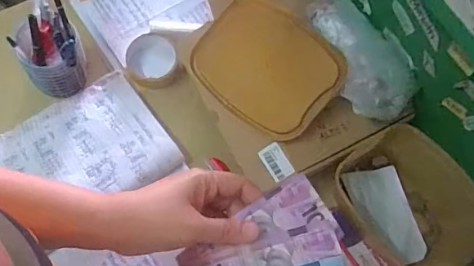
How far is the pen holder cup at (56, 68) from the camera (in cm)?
69.2
